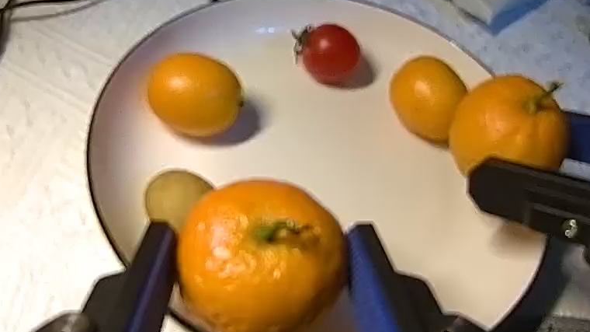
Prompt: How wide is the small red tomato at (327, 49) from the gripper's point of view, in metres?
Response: About 0.028m across.

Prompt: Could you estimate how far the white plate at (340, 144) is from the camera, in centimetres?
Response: Roughly 19.3cm.

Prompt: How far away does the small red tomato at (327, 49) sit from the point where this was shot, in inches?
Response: It's about 7.9in away.

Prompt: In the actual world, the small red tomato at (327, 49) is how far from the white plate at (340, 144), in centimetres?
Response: ~4.1cm

